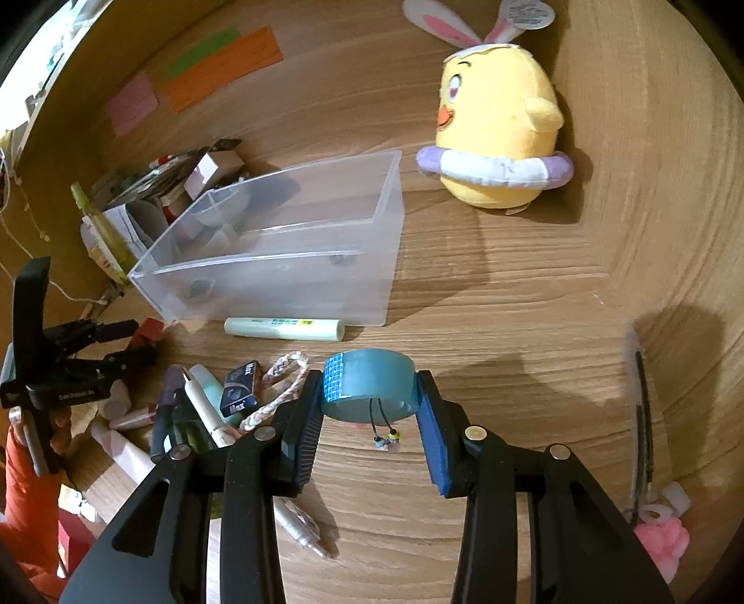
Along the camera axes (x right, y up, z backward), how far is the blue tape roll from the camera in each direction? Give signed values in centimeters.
(0.2, -2.7, -9.7)

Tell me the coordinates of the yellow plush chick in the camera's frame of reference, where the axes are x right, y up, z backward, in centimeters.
(10.6, 13.6, -18.6)

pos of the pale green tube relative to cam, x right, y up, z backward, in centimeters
(-6.1, -1.5, -20.6)

